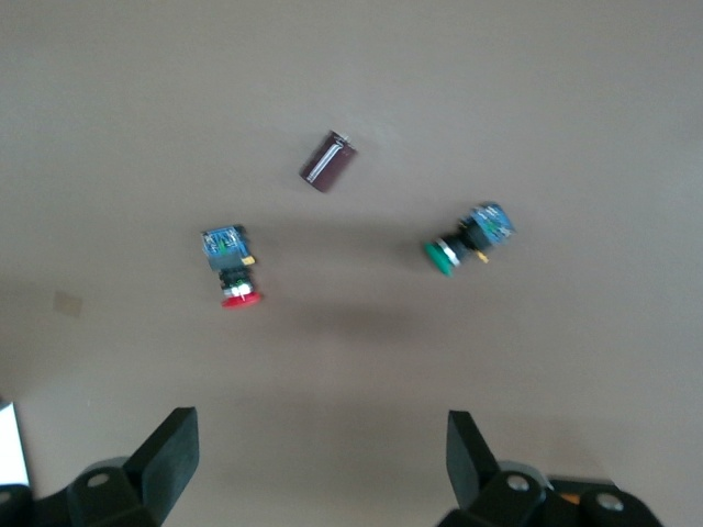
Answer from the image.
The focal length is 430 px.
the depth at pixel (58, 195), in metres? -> 0.428 metres from the camera.
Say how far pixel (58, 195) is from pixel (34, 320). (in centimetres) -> My estimate is 14.1 centimetres.
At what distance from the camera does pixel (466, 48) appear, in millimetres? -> 387 millimetres.
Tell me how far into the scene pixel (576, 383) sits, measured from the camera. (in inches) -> Around 17.8 inches.
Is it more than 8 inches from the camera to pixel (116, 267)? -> yes
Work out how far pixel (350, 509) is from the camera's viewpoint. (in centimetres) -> Depth: 49.3 centimetres.
